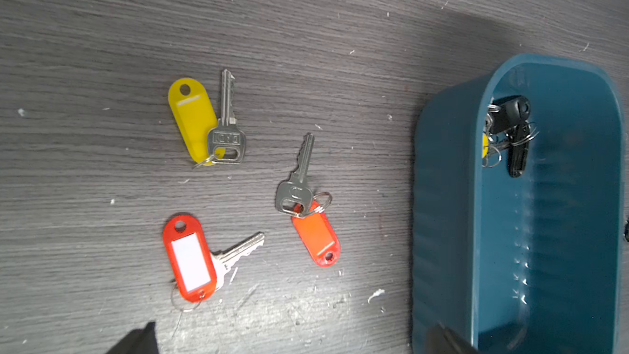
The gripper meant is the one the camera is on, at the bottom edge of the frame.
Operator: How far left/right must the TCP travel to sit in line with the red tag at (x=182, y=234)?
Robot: Left 59 mm.
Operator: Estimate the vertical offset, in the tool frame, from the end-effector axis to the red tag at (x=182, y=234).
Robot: Down 24 mm.
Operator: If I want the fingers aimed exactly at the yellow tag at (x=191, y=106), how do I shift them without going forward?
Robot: Left 53 mm, then up 39 mm.
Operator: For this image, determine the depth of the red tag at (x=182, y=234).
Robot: 181 mm.
